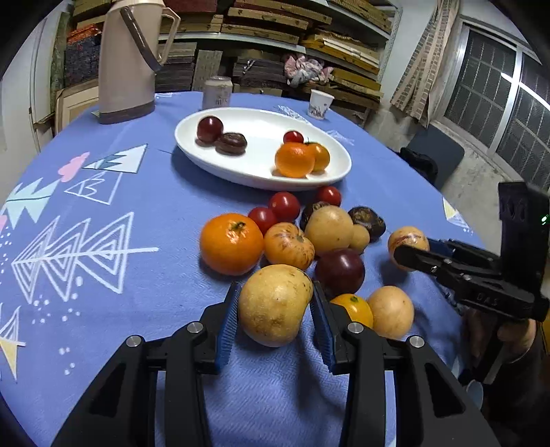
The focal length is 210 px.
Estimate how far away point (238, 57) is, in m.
1.016
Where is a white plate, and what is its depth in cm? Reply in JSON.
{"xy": [254, 175], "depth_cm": 19.1}
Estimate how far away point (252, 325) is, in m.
0.096
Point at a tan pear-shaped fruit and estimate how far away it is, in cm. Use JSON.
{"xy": [275, 309], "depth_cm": 9.3}
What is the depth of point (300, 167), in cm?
23.1
